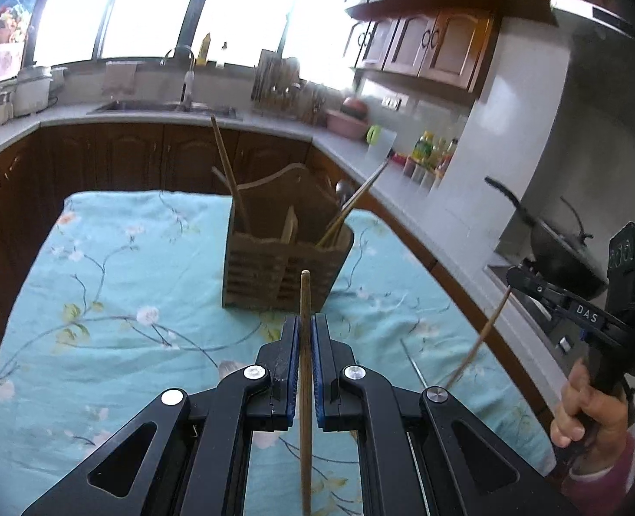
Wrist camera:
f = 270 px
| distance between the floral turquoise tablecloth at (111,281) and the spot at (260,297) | 22 centimeters |
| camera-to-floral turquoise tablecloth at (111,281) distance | 29 centimeters |
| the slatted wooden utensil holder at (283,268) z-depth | 32 centimeters |
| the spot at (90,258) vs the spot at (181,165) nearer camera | the spot at (90,258) |
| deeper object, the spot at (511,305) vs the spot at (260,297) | the spot at (511,305) |
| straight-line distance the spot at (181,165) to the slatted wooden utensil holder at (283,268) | 106 centimeters |
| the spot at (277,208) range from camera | 33 centimeters |
